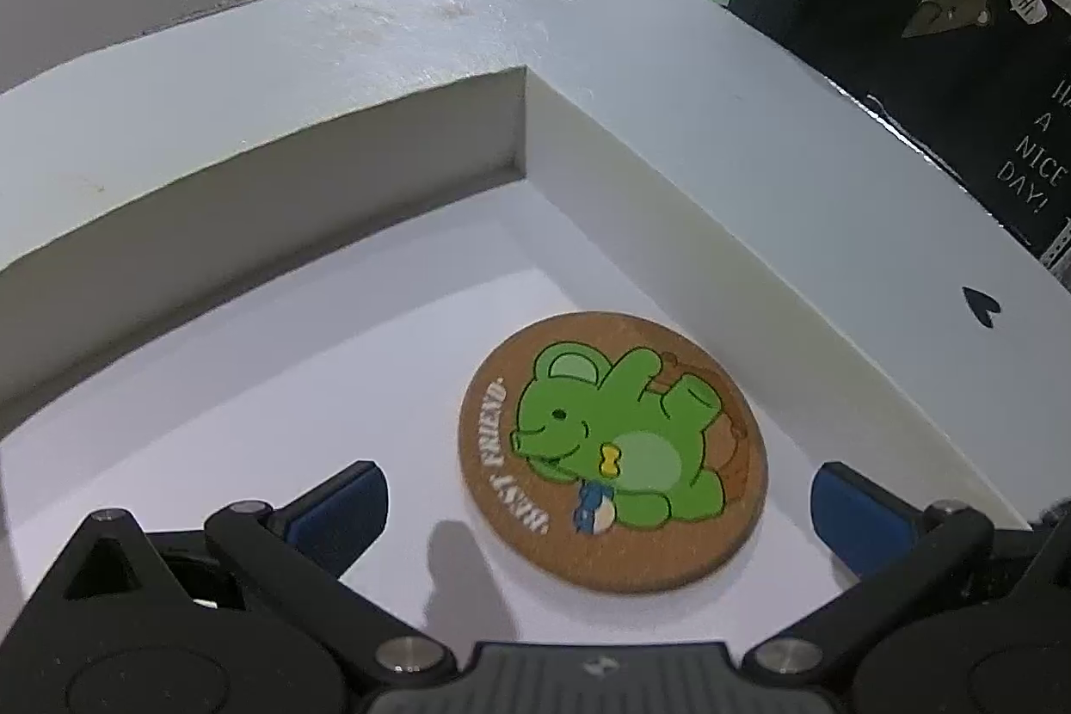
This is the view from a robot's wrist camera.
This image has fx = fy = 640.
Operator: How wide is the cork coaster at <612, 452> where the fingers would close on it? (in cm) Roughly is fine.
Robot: 10 centimeters
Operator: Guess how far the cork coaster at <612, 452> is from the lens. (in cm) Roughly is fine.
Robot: 19 centimeters
